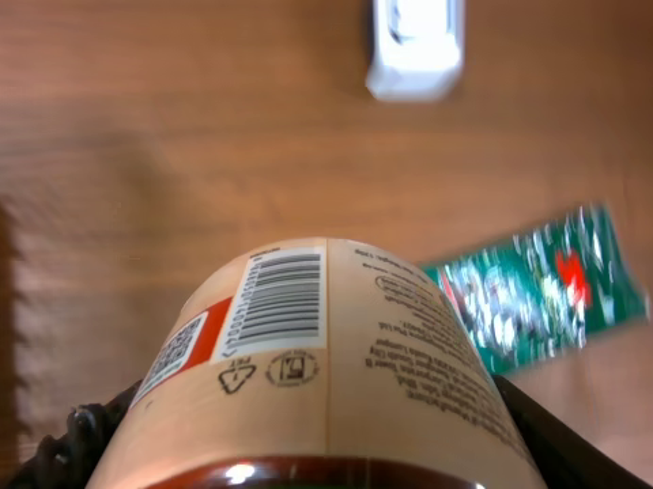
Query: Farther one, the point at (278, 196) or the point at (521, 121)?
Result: point at (521, 121)
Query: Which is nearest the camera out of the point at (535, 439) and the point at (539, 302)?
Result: point at (535, 439)
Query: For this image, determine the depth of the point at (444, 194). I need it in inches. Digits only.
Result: 19.3
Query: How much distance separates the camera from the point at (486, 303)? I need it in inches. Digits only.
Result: 18.6
